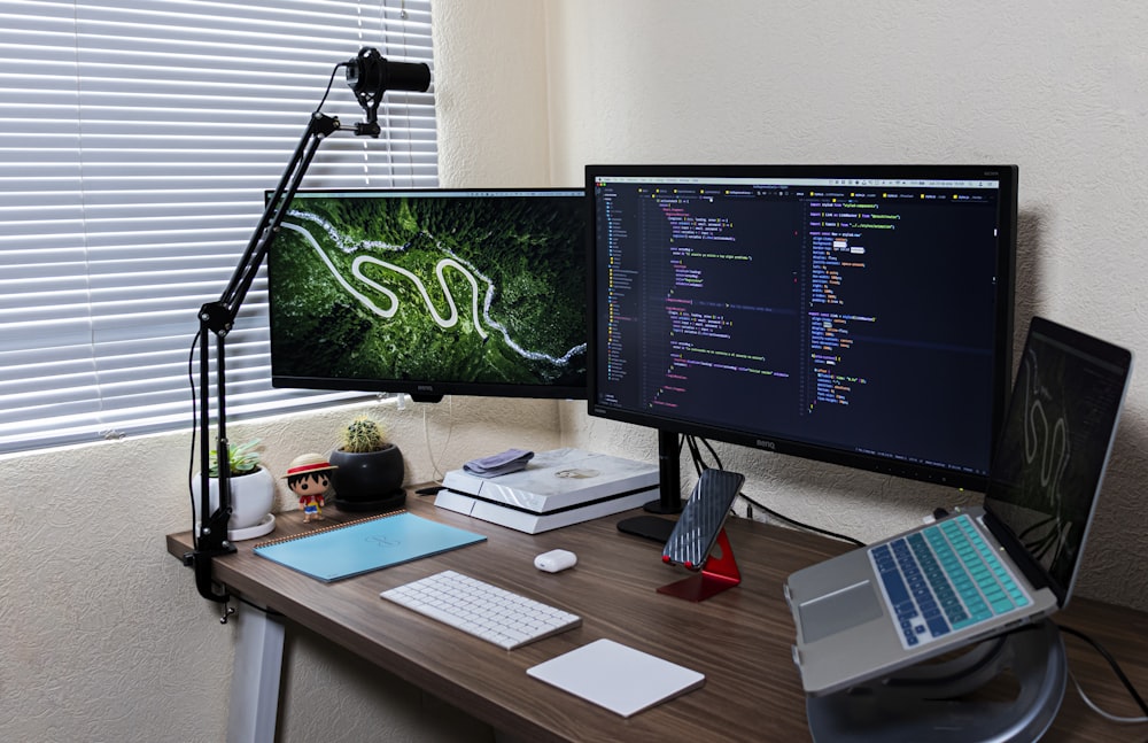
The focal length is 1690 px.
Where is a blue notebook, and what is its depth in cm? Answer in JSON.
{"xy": [366, 546], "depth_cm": 198.1}
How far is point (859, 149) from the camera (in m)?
1.937
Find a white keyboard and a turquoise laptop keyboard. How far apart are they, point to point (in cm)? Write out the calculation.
White keyboard: pixel (482, 609), depth ≈ 173.9 cm
Turquoise laptop keyboard: pixel (944, 580), depth ≈ 144.6 cm
Offset across the image ≈ 41.6 cm
Depth offset = 173.9 − 144.6 = 29.3 cm
Straight-line distance = √(offset across the image² + depth offset²) = √(41.6² + 29.3²) = 50.9 cm
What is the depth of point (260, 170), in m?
2.155
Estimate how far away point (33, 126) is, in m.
1.968
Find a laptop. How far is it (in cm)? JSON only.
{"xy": [978, 541], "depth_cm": 149.0}
